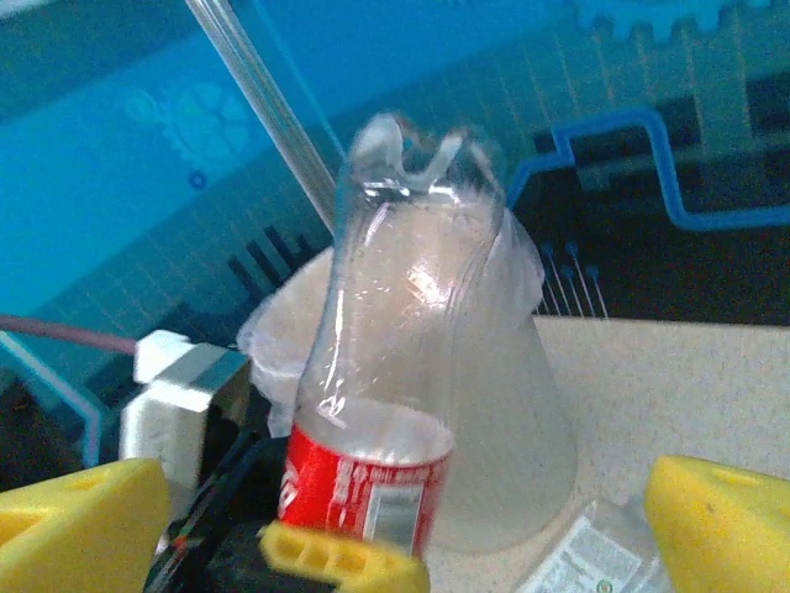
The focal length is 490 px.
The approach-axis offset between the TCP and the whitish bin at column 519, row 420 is 26.9 centimeters.
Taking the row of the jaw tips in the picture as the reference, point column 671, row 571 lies below it.
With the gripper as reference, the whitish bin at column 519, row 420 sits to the right.
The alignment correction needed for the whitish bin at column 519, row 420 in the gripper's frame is 10.6 centimeters to the right and 21.2 centimeters down.
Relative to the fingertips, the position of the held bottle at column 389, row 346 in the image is higher.
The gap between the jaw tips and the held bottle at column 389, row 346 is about 7.7 centimeters.
